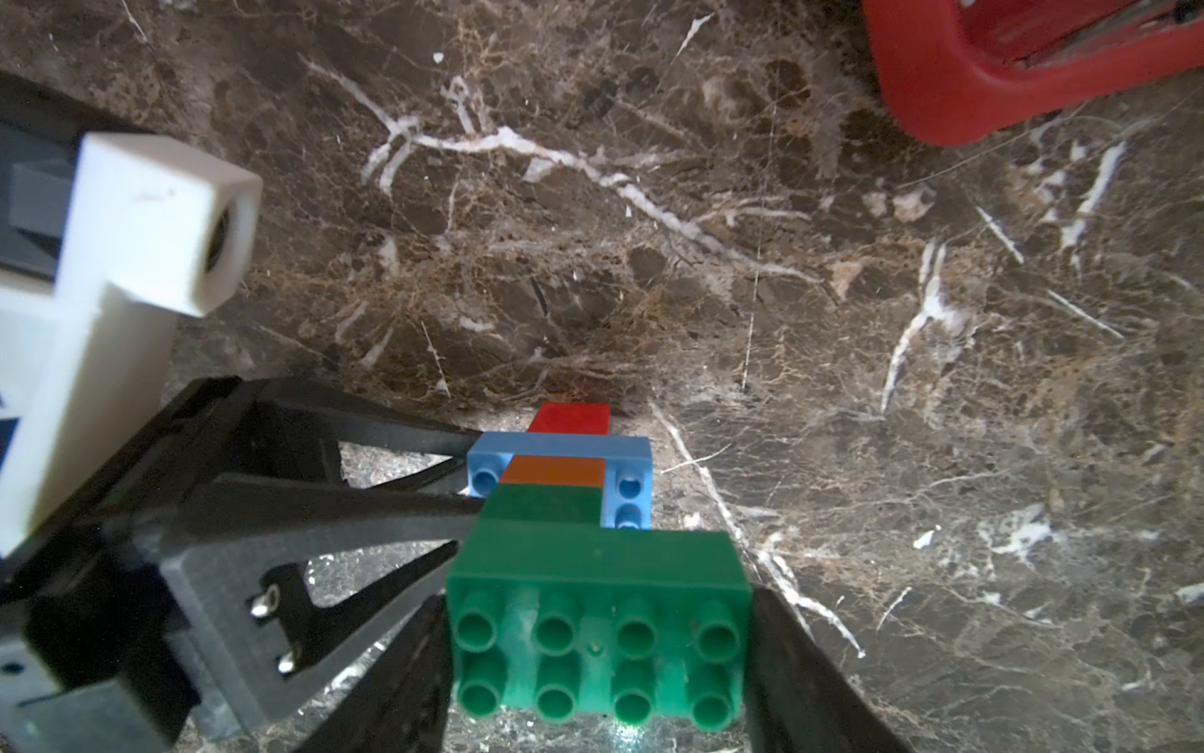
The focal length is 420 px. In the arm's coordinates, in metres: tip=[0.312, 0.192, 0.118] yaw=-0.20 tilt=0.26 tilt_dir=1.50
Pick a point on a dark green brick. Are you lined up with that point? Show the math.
Dark green brick: at (600, 574)
Going straight down, the gripper lands at: (603, 615)
Error right in the image ≈ -0.001 m
Error up in the image ≈ 0.013 m
Image right, in the arm's axes = (cos(yaw), sin(yaw)) = (cos(-0.20), sin(-0.20)) = (0.980, -0.199)
Image up, in the arm's axes = (-sin(yaw), cos(yaw)) = (0.199, 0.980)
Move = error right · image right + error up · image up = -0.001 · (0.980, -0.199) + 0.013 · (0.199, 0.980) = (0.002, 0.013) m
Target = tip + move = (0.312, 0.192) + (0.002, 0.013) = (0.314, 0.205) m
Distance to move = √(0.002² + 0.013²) = 0.013 m
Lined up (within 0.02 m)? 0.013 < 0.02, so yes
